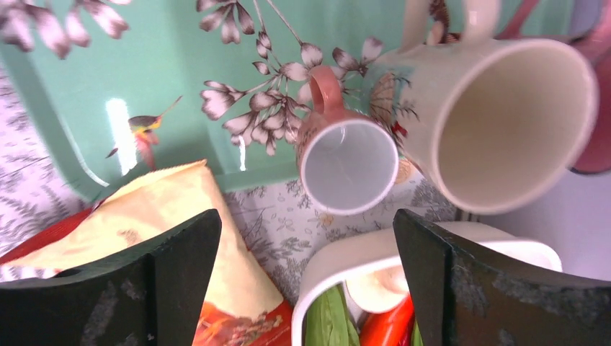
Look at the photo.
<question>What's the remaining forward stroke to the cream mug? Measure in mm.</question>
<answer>71</answer>
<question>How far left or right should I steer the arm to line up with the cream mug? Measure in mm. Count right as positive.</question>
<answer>123</answer>
